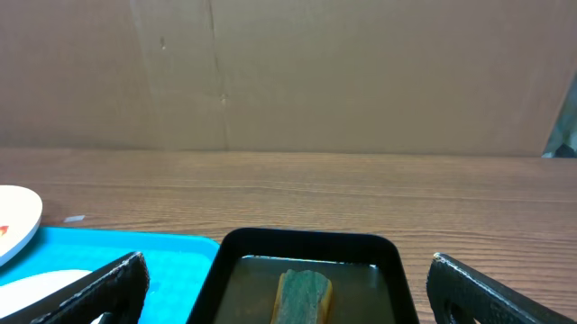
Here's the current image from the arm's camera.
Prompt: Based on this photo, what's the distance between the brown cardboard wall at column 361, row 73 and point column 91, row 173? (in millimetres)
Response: It's about 555 millimetres.

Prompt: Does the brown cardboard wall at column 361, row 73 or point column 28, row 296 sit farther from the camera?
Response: The brown cardboard wall at column 361, row 73 lies farther out.

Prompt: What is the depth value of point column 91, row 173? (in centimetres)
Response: Maybe 56.3 centimetres.

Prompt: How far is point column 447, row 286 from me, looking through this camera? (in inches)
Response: Point column 447, row 286 sits about 3.3 inches away.

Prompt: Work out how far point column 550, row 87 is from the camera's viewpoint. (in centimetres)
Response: About 53.6 centimetres.

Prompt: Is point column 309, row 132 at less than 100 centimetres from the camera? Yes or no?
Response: Yes

